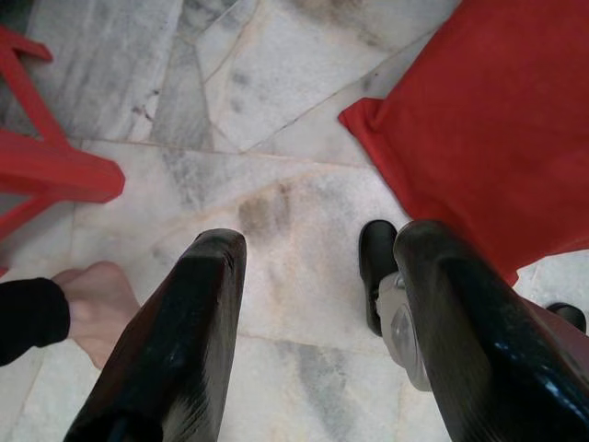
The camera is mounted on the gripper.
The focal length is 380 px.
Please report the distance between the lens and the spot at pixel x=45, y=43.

Close to 69.0 cm.

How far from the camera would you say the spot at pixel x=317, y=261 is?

Its depth is about 63.6 cm.

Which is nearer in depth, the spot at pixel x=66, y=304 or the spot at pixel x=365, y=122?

The spot at pixel x=66, y=304 is closer to the camera.

